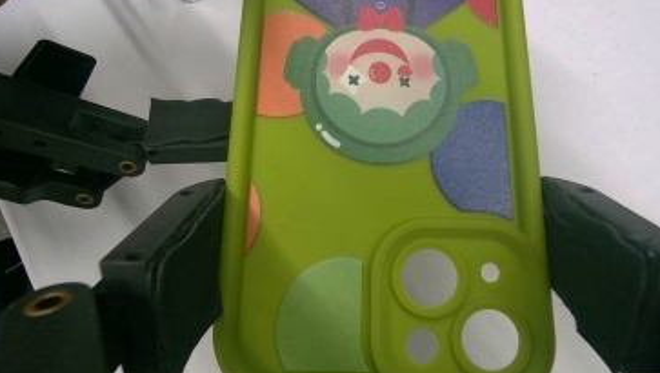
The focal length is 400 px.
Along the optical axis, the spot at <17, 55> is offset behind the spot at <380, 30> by 14.0 cm.
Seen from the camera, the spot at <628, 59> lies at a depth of 17.9 cm.
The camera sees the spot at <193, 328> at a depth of 7.2 cm.
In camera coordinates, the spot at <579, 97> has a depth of 17.6 cm.
